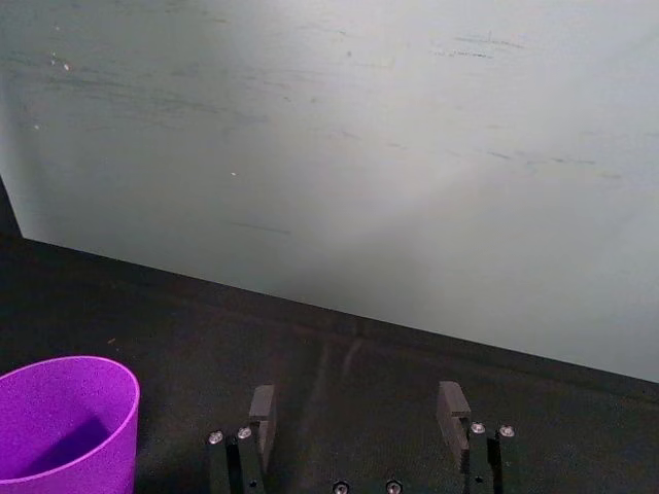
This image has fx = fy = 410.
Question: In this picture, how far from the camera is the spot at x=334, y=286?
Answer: Estimated at 29.4 inches.

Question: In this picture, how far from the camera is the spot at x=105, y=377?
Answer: Estimated at 7.3 inches.

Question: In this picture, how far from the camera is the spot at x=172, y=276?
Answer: Estimated at 16.7 inches.

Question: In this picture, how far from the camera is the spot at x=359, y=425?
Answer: Estimated at 11.3 inches.

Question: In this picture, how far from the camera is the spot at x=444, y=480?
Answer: Estimated at 10.1 inches.

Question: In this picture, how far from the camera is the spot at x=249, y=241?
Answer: Estimated at 29.6 inches.

